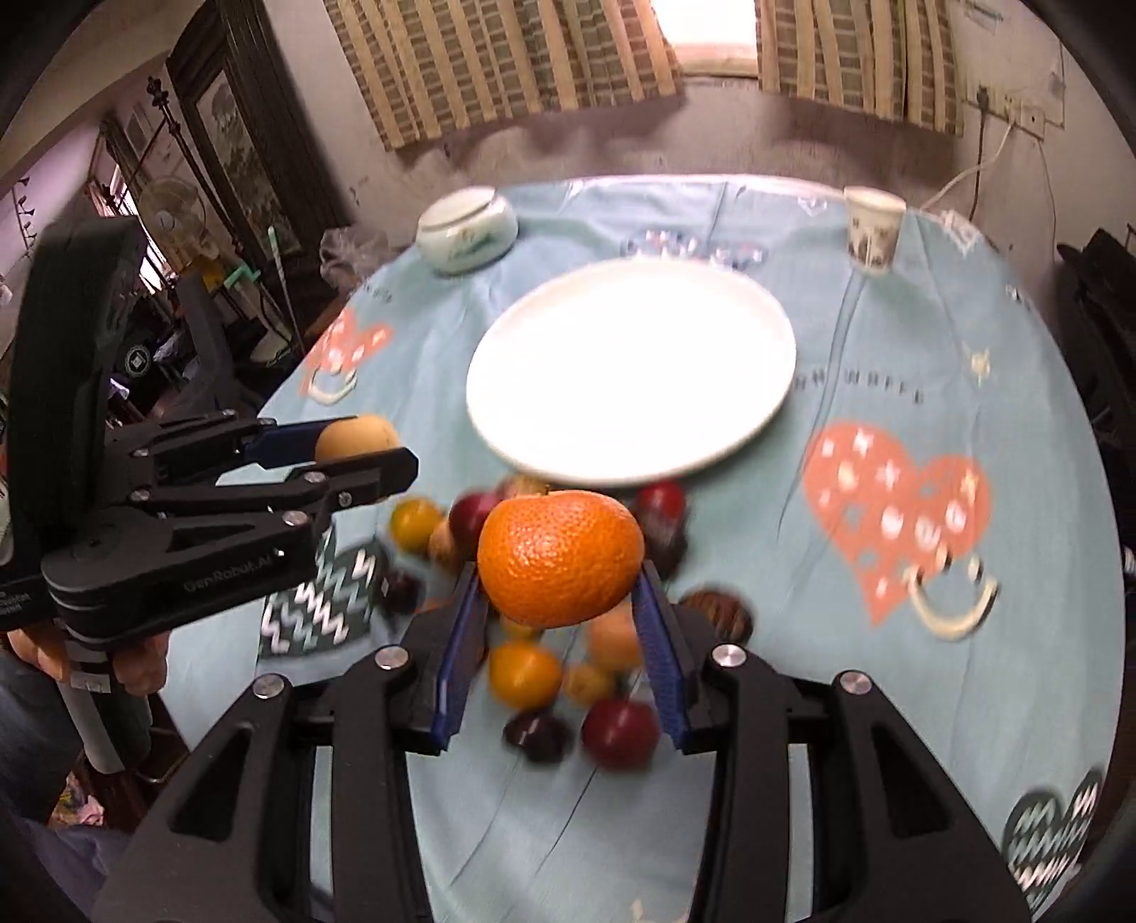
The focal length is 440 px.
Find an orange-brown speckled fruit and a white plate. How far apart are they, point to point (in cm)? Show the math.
Orange-brown speckled fruit: pixel (558, 559), depth ≈ 10.0 cm
White plate: pixel (637, 370), depth ≈ 33.6 cm
Gap across the image ≈ 11.3 cm
Depth gap = 33.6 - 10.0 = 23.6 cm
Straight-line distance = √(gap across the image² + depth gap²) = √(11.3² + 23.6²) = 26.2 cm
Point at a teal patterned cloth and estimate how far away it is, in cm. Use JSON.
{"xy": [932, 379], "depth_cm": 25.5}
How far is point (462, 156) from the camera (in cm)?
105.1
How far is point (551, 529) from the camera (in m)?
0.103
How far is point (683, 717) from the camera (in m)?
0.062
